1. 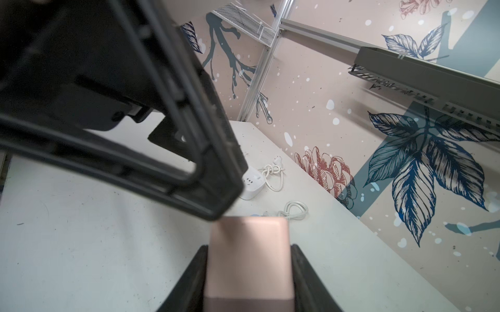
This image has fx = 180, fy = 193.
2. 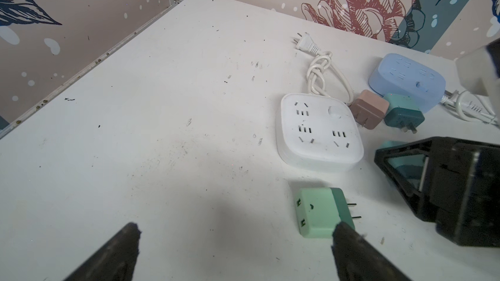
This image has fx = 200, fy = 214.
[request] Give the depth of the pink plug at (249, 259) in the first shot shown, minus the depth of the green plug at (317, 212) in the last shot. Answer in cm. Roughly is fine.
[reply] -11 cm
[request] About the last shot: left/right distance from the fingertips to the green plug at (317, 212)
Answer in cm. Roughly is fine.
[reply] right: 8 cm
